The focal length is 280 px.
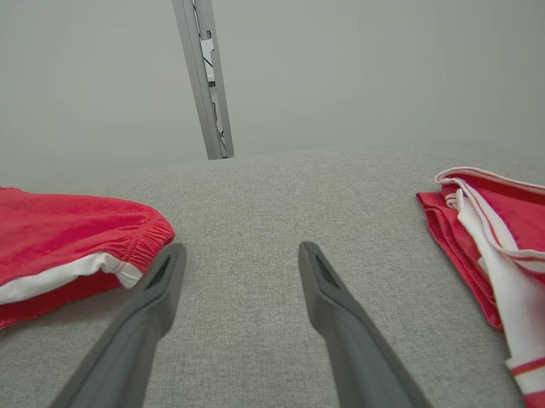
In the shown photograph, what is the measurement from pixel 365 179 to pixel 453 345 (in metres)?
0.180

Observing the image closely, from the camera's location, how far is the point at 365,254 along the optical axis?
20.4 centimetres

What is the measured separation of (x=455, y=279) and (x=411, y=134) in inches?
22.75

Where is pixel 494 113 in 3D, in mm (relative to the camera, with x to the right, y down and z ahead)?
(481, -196, 671)

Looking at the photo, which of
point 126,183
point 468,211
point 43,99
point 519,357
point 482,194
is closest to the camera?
point 519,357

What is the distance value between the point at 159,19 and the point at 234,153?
0.993 ft

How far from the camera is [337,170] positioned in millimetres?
323

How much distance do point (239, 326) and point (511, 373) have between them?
135 mm

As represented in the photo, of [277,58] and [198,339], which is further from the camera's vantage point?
[277,58]

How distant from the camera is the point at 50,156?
62.9cm

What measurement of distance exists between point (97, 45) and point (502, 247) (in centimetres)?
68.4

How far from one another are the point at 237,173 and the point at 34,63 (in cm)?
54.8

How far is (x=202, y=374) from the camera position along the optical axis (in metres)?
0.135

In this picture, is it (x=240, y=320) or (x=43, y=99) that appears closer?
(x=240, y=320)

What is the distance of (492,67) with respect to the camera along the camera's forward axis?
0.620 metres

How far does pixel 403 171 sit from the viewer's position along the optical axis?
0.310 m

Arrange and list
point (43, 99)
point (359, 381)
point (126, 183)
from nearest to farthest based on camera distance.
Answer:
point (359, 381) → point (126, 183) → point (43, 99)

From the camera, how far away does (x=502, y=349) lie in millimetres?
146

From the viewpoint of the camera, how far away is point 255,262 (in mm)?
199

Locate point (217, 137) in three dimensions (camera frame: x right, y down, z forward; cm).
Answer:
(-13.0, -15.6, 66.2)

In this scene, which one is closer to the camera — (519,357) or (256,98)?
(519,357)

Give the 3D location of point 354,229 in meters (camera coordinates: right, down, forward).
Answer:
(0.063, 0.020, 0.228)

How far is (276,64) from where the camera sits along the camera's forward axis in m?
0.593
